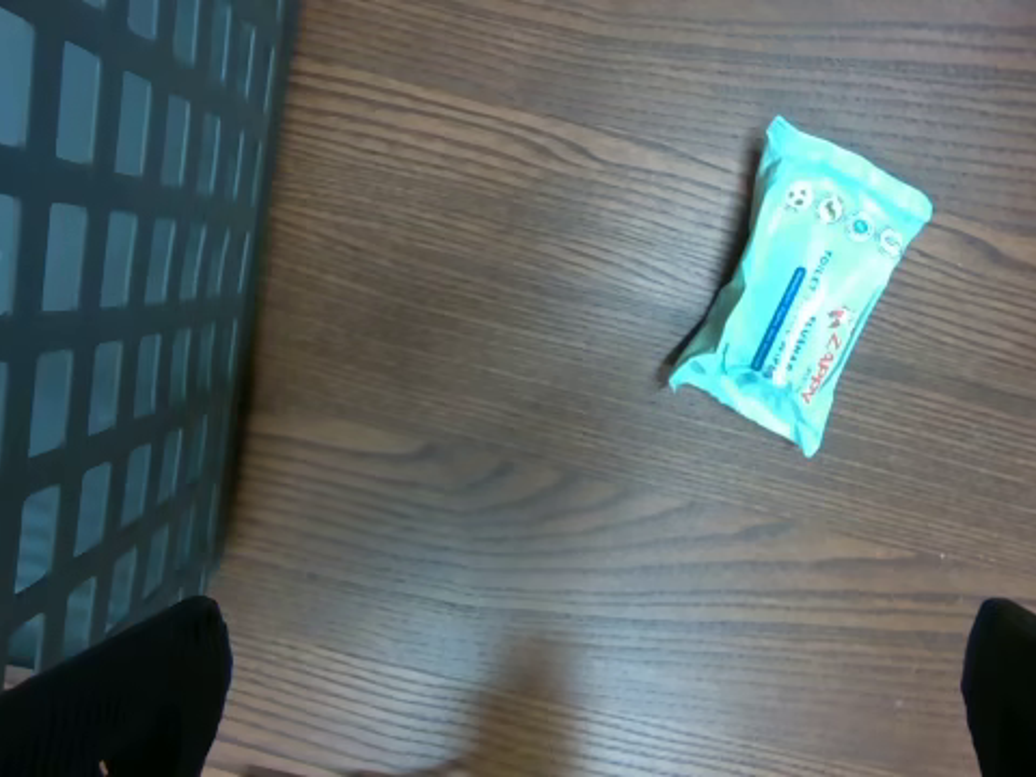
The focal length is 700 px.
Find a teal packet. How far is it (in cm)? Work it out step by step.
Location: (838, 216)
Opposite edges: (734, 409), (857, 155)
Span in the image = √((857 − 734)² + (409 − 155)²) = 282 px
Physical span ≈ 12.4 cm
Distance = focal length × physical span ÷ span in the image = 700 × 12.4 ÷ 282 = 30.8 cm
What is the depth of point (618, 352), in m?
0.340
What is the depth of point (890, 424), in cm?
34.6
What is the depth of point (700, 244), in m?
0.333
